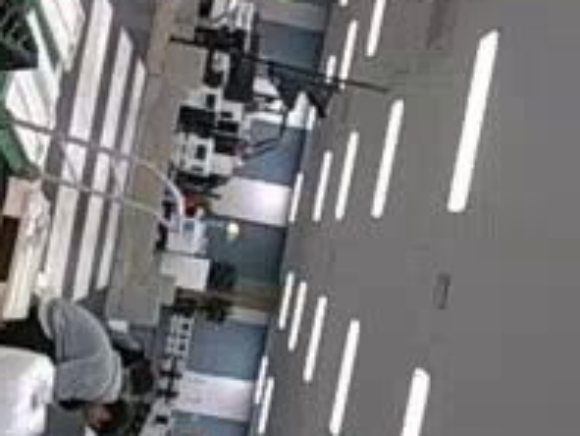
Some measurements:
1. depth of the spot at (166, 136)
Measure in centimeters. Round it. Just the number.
728
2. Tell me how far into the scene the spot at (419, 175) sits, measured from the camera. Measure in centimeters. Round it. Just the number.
583
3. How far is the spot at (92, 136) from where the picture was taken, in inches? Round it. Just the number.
188
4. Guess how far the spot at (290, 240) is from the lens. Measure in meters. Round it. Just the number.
12.44
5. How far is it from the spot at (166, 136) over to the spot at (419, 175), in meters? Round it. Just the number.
3.00
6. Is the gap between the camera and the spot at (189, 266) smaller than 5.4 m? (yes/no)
no
